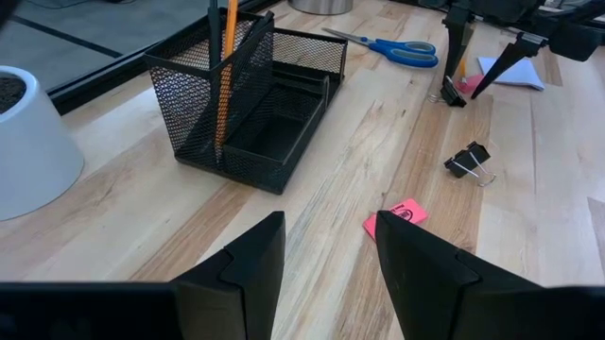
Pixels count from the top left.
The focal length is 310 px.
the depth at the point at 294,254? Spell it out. Twenty-two centimetres
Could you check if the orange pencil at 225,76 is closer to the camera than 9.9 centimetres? No
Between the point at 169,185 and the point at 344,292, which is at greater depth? The point at 169,185
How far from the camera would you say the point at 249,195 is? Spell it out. Twenty-five centimetres
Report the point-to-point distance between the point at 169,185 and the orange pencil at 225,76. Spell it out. Eleven centimetres
